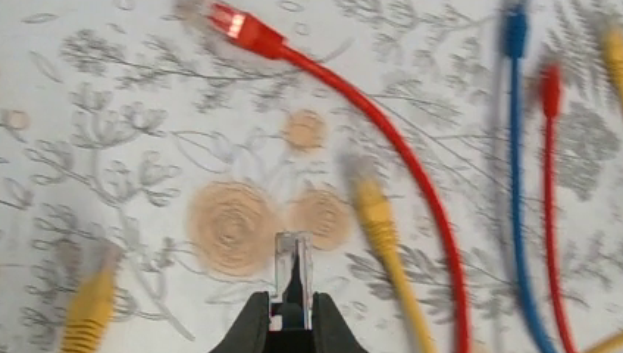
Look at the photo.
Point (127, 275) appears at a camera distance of 0.230 meters.
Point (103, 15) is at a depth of 0.248 meters.
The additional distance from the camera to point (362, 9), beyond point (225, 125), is 0.049 meters.
